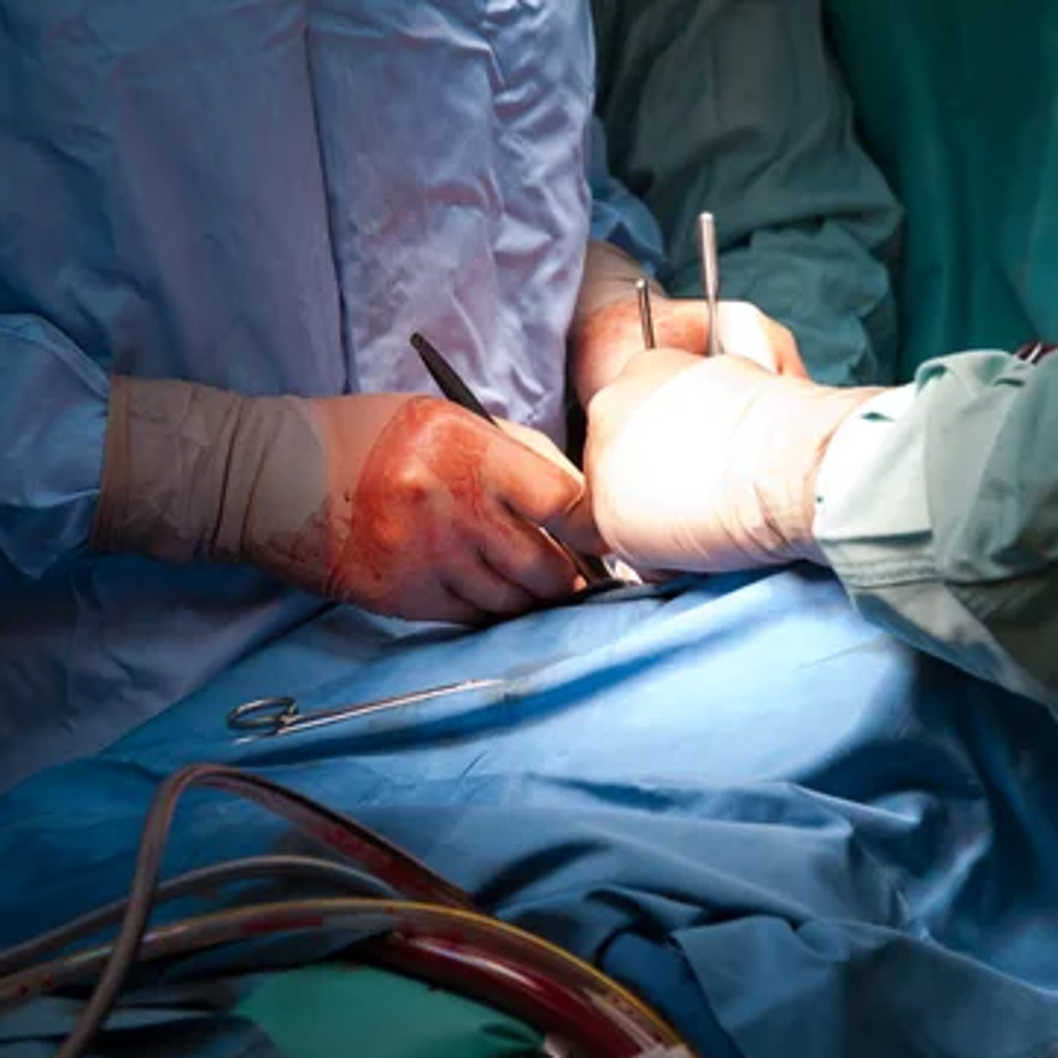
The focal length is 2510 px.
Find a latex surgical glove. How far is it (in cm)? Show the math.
Location: (341, 496)
Edges: (106, 461), (558, 526)
Span in the image = √((558 − 106)² + (526 − 461)²) = 457 px
Actual span ≈ 19.8 cm
Distance = focal length × actual span / span in the image = 2510 × 19.8 / 457 = 108.7 cm
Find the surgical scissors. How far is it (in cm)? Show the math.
Location: (297, 722)
Edges: (227, 722), (502, 684)
Span in the image = √((502 − 227)² + (722 − 684)²) = 278 px
Actual span ≈ 11.5 cm
Distance = focal length × actual span / span in the image = 2510 × 11.5 / 278 = 103.8 cm
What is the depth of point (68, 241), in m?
1.04
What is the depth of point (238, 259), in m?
1.08
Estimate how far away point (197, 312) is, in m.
1.09
